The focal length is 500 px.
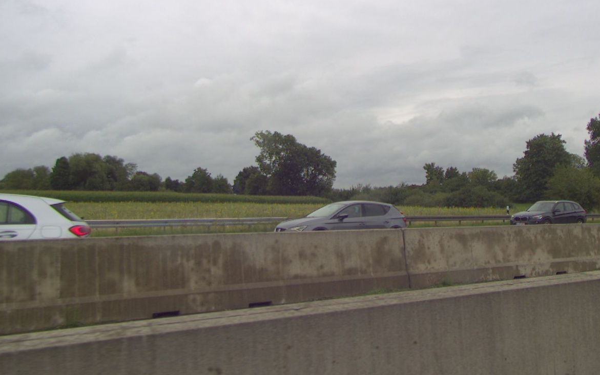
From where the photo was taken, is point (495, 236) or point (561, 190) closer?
point (495, 236)

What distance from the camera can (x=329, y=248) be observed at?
6.98m

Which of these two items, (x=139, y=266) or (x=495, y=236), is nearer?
(x=139, y=266)

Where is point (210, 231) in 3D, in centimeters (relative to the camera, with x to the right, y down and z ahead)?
(-108, 51, 616)

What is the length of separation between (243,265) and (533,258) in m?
5.53

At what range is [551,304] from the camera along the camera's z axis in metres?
3.14

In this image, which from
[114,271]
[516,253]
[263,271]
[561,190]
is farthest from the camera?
[561,190]

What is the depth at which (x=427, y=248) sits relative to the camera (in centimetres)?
783

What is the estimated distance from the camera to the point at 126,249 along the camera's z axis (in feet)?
18.9

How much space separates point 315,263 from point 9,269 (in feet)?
11.7

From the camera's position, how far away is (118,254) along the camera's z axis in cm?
573

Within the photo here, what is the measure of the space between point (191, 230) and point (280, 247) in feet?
3.83

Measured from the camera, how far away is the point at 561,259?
9.27m

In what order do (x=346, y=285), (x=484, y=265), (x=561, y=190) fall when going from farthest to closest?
(x=561, y=190) → (x=484, y=265) → (x=346, y=285)

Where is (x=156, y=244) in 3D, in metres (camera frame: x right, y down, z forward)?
(-1.65, 0.63, 5.86)

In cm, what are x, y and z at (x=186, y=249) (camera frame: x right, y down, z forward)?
(-135, 71, 608)

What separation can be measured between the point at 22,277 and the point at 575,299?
16.4ft

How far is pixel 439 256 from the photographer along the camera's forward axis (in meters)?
7.92

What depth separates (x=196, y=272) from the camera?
6046 mm

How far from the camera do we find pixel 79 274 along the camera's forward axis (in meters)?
5.48

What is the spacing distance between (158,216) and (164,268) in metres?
2.02

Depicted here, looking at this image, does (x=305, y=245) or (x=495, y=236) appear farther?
(x=495, y=236)

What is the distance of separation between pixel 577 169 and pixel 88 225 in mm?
82553
